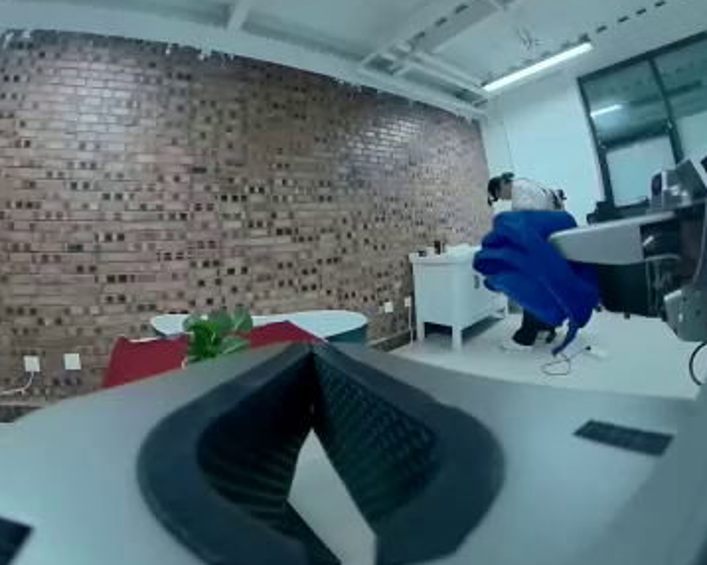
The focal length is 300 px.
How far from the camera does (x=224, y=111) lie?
7.888ft

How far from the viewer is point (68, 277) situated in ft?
5.963

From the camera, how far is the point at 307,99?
9.690 ft

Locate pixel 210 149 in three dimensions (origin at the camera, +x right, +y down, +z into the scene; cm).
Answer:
(-133.3, -119.1, 238.3)

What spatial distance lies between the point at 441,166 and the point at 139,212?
4.230 meters

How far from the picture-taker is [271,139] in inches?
107.93

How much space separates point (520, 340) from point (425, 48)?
159.90 inches

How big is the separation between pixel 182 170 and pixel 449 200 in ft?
12.757

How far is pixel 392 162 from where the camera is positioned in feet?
12.498

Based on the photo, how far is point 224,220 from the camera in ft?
8.354

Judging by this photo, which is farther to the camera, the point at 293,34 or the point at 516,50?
the point at 516,50

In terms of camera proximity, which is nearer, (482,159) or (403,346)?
(403,346)

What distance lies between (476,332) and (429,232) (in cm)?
157.9

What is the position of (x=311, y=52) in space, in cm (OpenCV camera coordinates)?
(-47.4, -278.8, 292.2)

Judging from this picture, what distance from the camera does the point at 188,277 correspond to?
2.411 m

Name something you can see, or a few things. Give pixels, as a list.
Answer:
- cloth (536, 265)

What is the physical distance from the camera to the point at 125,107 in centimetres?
185.5

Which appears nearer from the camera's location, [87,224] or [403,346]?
[87,224]
